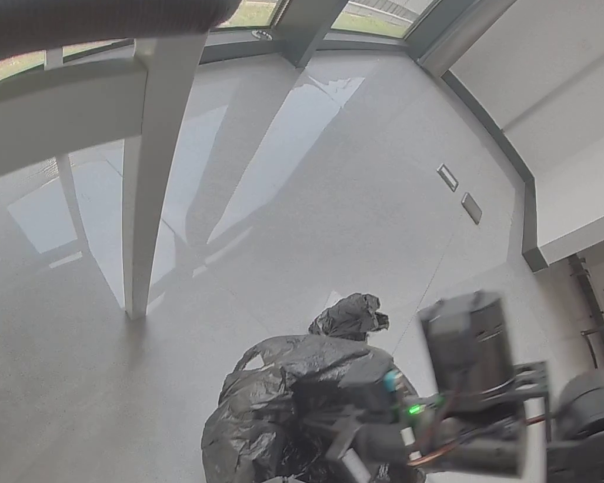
The camera sees pixel (x=288, y=142) at a depth of 81.4 cm.
Relative to the camera, pixel (x=82, y=409) sits at a depth of 31.0 cm.
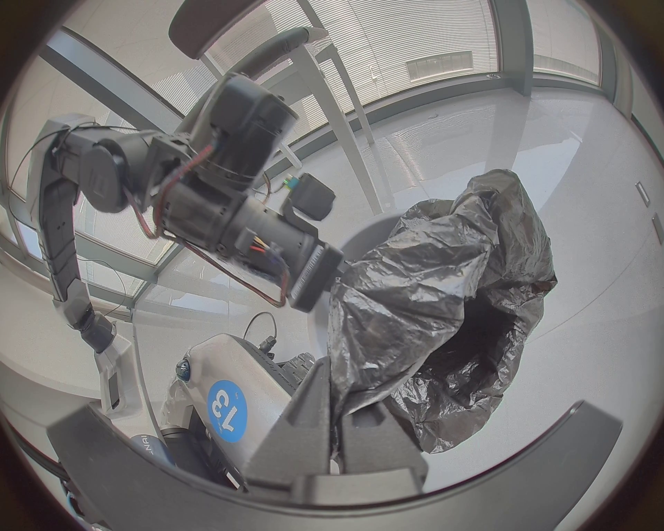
The camera sees pixel (x=444, y=163) at a depth of 43.4 cm.
Relative to the camera, pixel (x=210, y=292) sits at a depth of 74.3 cm.
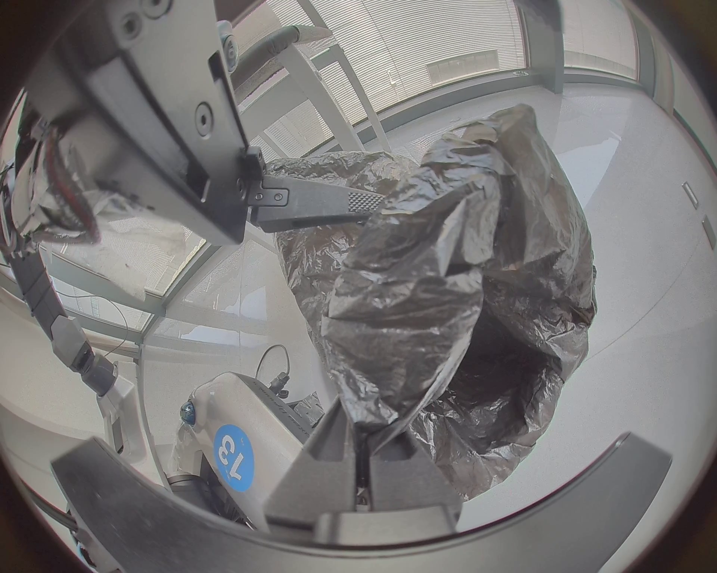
The camera sees pixel (x=277, y=356) at a depth of 52.5 cm.
Relative to the camera, pixel (x=220, y=409) sits at a depth of 22.6 cm.
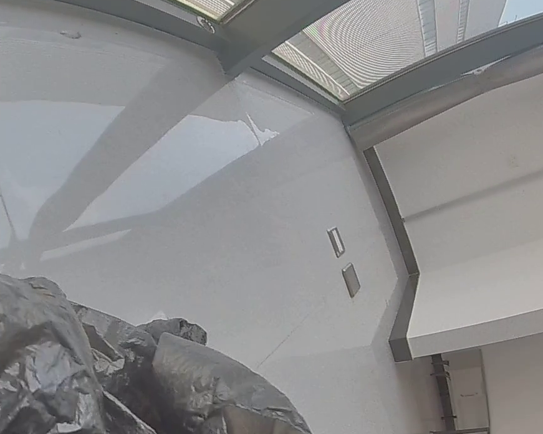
The camera sees pixel (x=464, y=212) at a depth of 222.1 cm.
Relative to the camera, pixel (x=441, y=261) sits at a depth of 232.0 cm.
